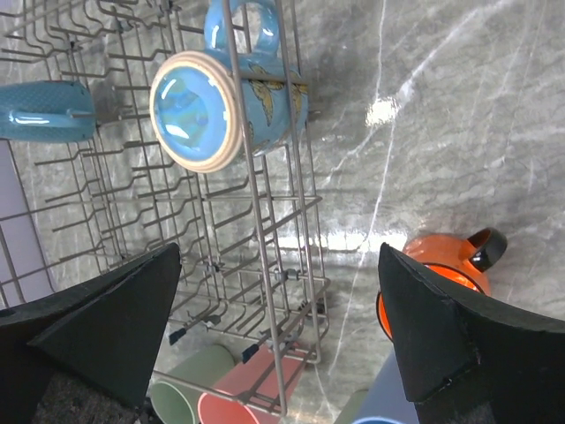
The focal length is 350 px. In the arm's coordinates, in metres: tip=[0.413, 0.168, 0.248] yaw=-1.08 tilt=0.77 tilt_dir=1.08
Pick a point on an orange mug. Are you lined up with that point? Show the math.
Orange mug: pixel (460, 260)
Spot straight below the gripper: (396, 176)
Gap right in the picture ~ 0.068 m
Gap up in the picture ~ -0.051 m
Picture right, in the arm's axes = (cos(yaw), sin(yaw)) = (cos(-1.08), sin(-1.08)) = (0.471, -0.882)
Picture up, in the arm's axes = (-sin(yaw), cos(yaw)) = (0.882, 0.471)
Move = gap right * picture right + gap up * picture up = 0.068 * (0.471, -0.882) + (-0.051) * (0.882, 0.471) = (-0.013, -0.084) m
New position = tip + move = (0.413, 0.168) + (-0.013, -0.084) = (0.400, 0.084) m
Distance to move = sqrt((-0.013)**2 + (-0.084)**2) = 0.085 m
Lined up (within 0.02 m)? 0.085 >= 0.02, so no
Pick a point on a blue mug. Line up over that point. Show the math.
Blue mug: pixel (40, 110)
Spot straight below the gripper: (396, 176)
Gap right in the picture ~ -0.396 m
Gap up in the picture ~ 0.068 m
Picture right, in the arm's axes = (cos(yaw), sin(yaw)) = (cos(-1.08), sin(-1.08)) = (0.471, -0.882)
Picture up, in the arm's axes = (-sin(yaw), cos(yaw)) = (0.882, 0.471)
Move = gap right * picture right + gap up * picture up = -0.396 * (0.471, -0.882) + 0.068 * (0.882, 0.471) = (-0.127, 0.381) m
New position = tip + move = (0.413, 0.168) + (-0.127, 0.381) = (0.286, 0.549) m
Distance to move = sqrt((-0.127)**2 + 0.381**2) = 0.402 m
Lined up before moving (within 0.02 m)? 0.402 >= 0.02, so no
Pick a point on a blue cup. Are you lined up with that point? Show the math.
Blue cup: pixel (385, 405)
Spot straight below the gripper: (396, 176)
Gap right in the picture ~ 0.028 m (measured in the arm's xy plane; from this camera angle, the point appears left of the landing spot)
Gap up in the picture ~ -0.175 m
Picture right, in the arm's axes = (cos(yaw), sin(yaw)) = (cos(-1.08), sin(-1.08)) = (0.471, -0.882)
Picture up, in the arm's axes = (-sin(yaw), cos(yaw)) = (0.882, 0.471)
Move = gap right * picture right + gap up * picture up = 0.028 * (0.471, -0.882) + (-0.175) * (0.882, 0.471) = (-0.141, -0.107) m
New position = tip + move = (0.413, 0.168) + (-0.141, -0.107) = (0.272, 0.061) m
Distance to move = sqrt((-0.141)**2 + (-0.107)**2) = 0.177 m
Lined up (within 0.02 m)? 0.177 >= 0.02, so no
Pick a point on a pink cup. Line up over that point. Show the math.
Pink cup: pixel (214, 410)
Spot straight below the gripper: (396, 176)
Gap right in the picture ~ -0.160 m
Gap up in the picture ~ -0.267 m
Picture right, in the arm's axes = (cos(yaw), sin(yaw)) = (cos(-1.08), sin(-1.08)) = (0.471, -0.882)
Picture up, in the arm's axes = (-sin(yaw), cos(yaw)) = (0.882, 0.471)
Move = gap right * picture right + gap up * picture up = -0.160 * (0.471, -0.882) + (-0.267) * (0.882, 0.471) = (-0.311, 0.015) m
New position = tip + move = (0.413, 0.168) + (-0.311, 0.015) = (0.102, 0.183) m
Distance to move = sqrt((-0.311)**2 + 0.015**2) = 0.311 m
Lined up before moving (within 0.02 m)? 0.311 >= 0.02, so no
